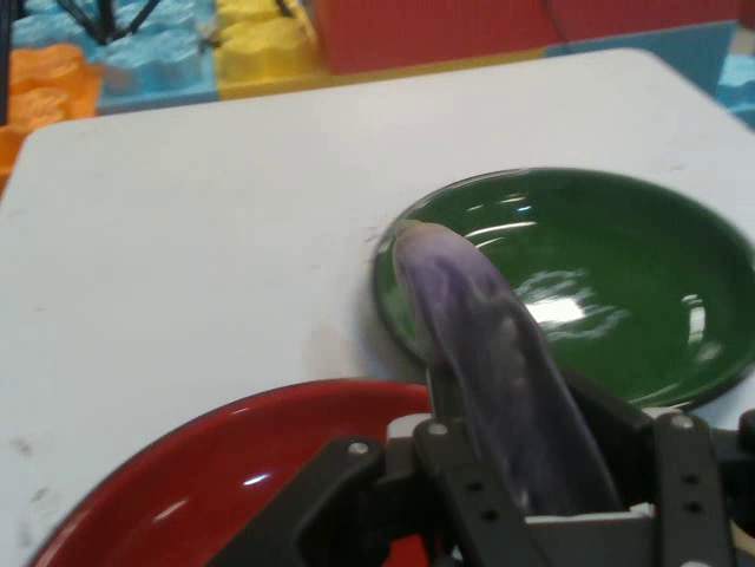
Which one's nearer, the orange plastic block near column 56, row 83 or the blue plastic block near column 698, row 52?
orange plastic block
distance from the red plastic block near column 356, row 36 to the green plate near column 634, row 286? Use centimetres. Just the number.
63.5
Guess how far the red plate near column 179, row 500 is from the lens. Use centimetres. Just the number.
30.5
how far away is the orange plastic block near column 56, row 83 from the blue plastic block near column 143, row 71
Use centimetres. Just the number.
10.8
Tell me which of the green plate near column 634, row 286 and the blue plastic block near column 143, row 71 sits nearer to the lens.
green plate
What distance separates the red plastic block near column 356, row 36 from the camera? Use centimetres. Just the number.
94.9
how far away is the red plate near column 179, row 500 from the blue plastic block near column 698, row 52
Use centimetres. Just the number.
104.2
